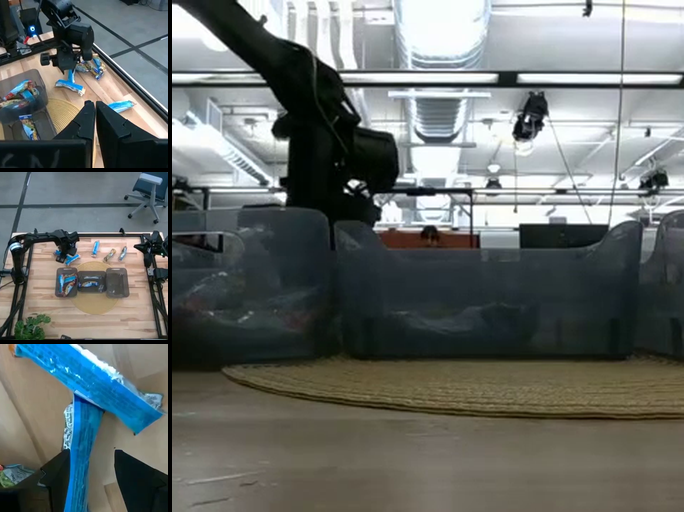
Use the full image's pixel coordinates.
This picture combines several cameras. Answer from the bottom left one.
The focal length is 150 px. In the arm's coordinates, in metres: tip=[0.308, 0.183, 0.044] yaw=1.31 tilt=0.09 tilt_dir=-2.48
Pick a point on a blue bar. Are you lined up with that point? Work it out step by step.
Blue bar: at (80, 451)
Where the gripper would land: (92, 448)
Error right in the image ≈ -0.009 m
Error up in the image ≈ -0.002 m
Image right, in the arm's axes = (cos(yaw), sin(yaw)) = (cos(1.31), sin(1.31)) = (0.258, 0.966)
Image up, in the arm's axes = (-sin(yaw), cos(yaw)) = (-0.966, 0.258)
Move = error right × image right + error up × image up = -0.009 × (0.258, 0.966) + (-0.002) × (-0.966, 0.258) = (0.000, -0.009) m
Goal = tip + move = (0.308, 0.183) + (0.000, -0.009) = (0.308, 0.174) m
Length of the move = √(0.000² + (-0.009)²) = 0.009 m
Lined up (within 0.02 m)? 0.009 < 0.02, so yes
